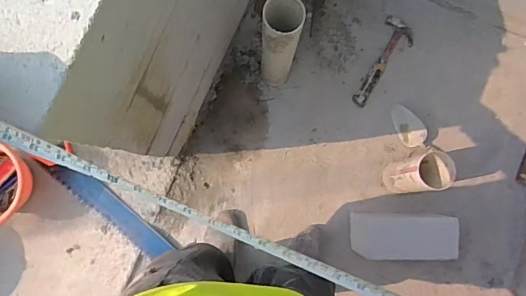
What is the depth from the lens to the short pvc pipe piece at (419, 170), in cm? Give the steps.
Edge pixels: (386, 188), (454, 162)
Physical span across the line of sight ≈ 18.9 cm
Span in the image = sqrt((454 - 386)^2 + (188 - 162)^2) = 73 px
Focal length ≈ 440 px
Depth = focal length * physical span / span in the image = 440 * 18.9 / 73 = 113.9 cm
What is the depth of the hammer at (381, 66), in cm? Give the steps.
Edge pixels: (400, 20), (362, 107)
Physical span across the line of sight ≈ 28.1 cm
Span in the image = sqrt((400 - 362)^2 + (107 - 20)^2) = 95 px
Depth = focal length * physical span / span in the image = 440 * 28.1 / 95 = 130.1 cm
